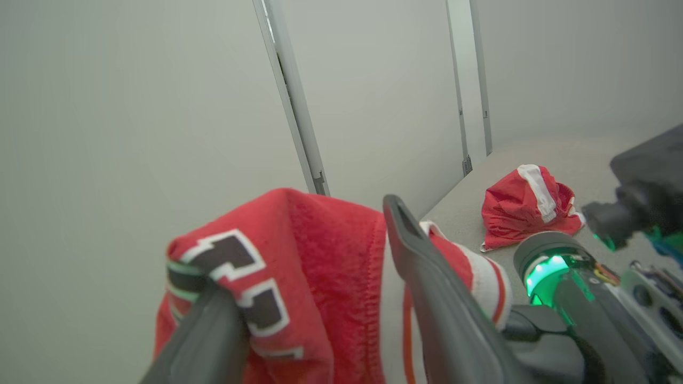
Distance of the surface at (206, 197) relative to the surface at (495, 50)? Answer in centimetres.
145.9 centimetres
For the surface at (543, 26) and the surface at (170, 90), whose distance to the camera is larger?
the surface at (543, 26)
Which one is deeper in the image, the surface at (261, 39) or the surface at (495, 50)?
the surface at (495, 50)
How far off is the surface at (206, 197) from whoever took this picture? Answer in centimetres.
53.2 centimetres
I need the actual distance from the surface at (170, 90) to the surface at (564, 168), not the on-screen one. Answer in centimetres.
94.7 centimetres
Is the surface at (410, 134) more distant from the camera than 52 centimetres?
yes
Calculate the distance from the surface at (261, 39) to the surface at (410, 134). Answer in centimetres.
70.8 centimetres
Under 96 centimetres from the camera, the surface at (564, 168)?
yes
